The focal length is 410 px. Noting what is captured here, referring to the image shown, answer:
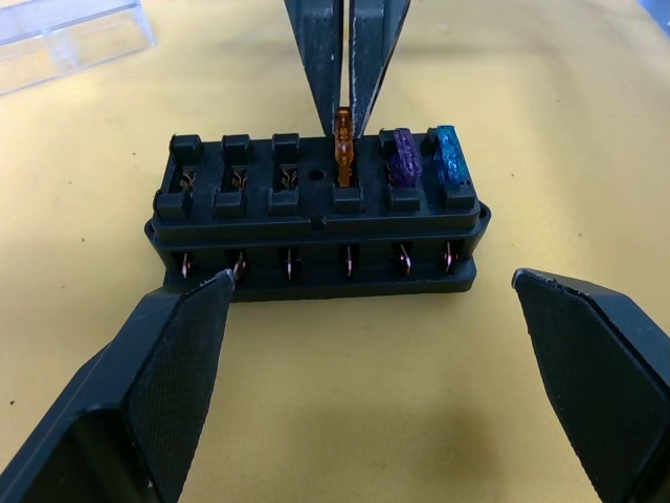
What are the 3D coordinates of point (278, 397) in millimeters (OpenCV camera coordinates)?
(-15, 39, 109)

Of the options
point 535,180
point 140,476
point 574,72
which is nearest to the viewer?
point 140,476

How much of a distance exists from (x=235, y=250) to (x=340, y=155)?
41 mm

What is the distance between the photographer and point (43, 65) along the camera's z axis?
20.1cm

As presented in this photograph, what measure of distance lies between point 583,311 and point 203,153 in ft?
0.361

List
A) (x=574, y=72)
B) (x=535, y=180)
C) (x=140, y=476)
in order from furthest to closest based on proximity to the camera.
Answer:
(x=574, y=72), (x=535, y=180), (x=140, y=476)

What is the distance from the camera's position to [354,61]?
0.108 metres

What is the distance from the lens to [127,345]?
0.211 ft

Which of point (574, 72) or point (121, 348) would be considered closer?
point (121, 348)

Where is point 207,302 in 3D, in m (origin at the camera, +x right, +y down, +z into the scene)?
(-0.027, 0.011, 0.086)

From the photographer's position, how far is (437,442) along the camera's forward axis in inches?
3.99

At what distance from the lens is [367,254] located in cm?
12.1

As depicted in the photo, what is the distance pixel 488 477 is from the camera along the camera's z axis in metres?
0.096

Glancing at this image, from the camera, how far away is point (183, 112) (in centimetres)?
18.5

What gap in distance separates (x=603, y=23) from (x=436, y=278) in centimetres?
19.7

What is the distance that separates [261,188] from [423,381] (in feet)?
0.231

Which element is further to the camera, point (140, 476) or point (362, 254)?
point (362, 254)

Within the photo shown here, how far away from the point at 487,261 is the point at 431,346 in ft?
0.119

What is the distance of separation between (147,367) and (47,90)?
0.202 m

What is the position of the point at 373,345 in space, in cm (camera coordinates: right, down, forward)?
(1.1, 2.7, 11.8)

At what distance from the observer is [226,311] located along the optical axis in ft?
0.323

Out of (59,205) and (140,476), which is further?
(59,205)

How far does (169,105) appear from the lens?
18.9 cm
